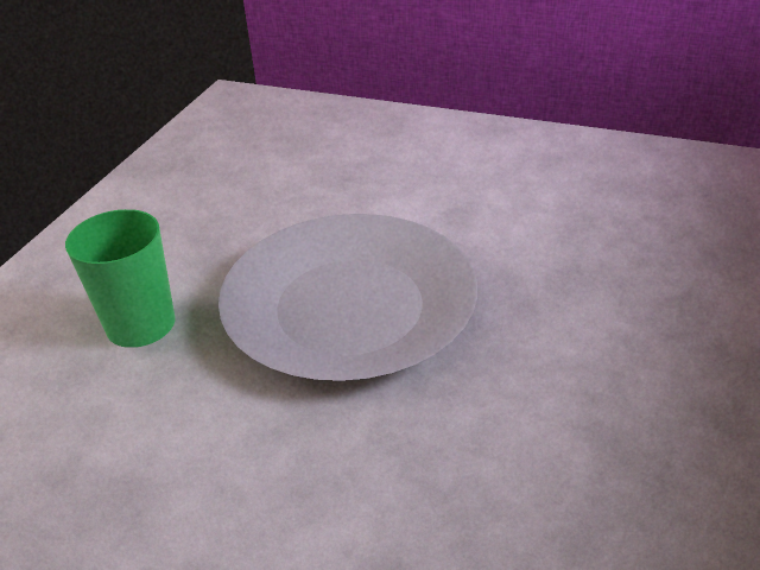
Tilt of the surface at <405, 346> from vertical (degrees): 68
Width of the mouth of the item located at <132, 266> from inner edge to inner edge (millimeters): 72
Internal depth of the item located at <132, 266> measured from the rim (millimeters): 94
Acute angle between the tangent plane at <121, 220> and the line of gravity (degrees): 4
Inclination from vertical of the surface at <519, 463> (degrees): 90
